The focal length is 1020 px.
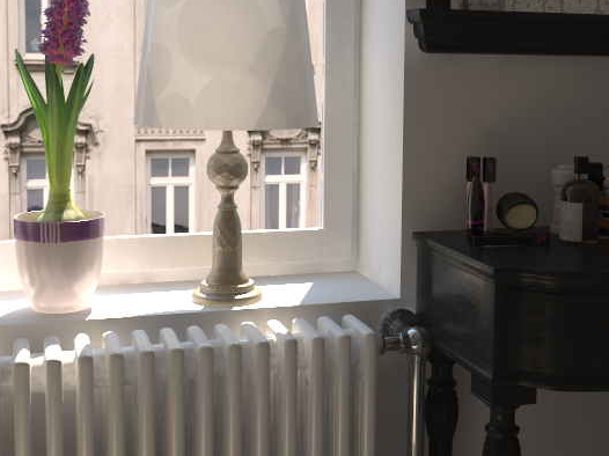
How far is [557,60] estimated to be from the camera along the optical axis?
1970 millimetres

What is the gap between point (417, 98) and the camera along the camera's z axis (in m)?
1.90

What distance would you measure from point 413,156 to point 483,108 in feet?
0.56

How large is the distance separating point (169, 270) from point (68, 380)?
17.9 inches

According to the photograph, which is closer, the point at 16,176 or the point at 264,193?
the point at 16,176

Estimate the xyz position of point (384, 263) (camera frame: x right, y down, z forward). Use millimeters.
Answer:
(161, 70, 2035)

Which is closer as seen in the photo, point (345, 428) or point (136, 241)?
point (345, 428)

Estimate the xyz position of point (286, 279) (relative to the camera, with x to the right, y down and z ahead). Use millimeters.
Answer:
(-36, 105, 2126)

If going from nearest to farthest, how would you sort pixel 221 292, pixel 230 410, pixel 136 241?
pixel 230 410 < pixel 221 292 < pixel 136 241

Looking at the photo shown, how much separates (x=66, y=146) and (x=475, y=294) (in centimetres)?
76

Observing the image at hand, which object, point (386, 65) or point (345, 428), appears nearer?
point (345, 428)

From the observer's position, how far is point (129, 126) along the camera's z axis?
202 centimetres

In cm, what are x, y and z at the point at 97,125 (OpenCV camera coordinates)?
(-40, -20, 201)

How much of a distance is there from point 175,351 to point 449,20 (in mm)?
758

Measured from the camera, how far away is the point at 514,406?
168 centimetres

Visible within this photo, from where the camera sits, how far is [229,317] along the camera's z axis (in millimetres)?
1876

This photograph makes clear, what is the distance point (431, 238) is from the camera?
73.5 inches

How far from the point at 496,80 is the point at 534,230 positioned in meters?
0.30

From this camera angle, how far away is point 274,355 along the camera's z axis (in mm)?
1778

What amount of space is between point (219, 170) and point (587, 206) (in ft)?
2.20

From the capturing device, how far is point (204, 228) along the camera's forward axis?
2.10 m

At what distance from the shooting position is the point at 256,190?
6.93 feet

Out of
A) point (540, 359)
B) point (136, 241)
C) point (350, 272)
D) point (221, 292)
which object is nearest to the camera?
point (540, 359)
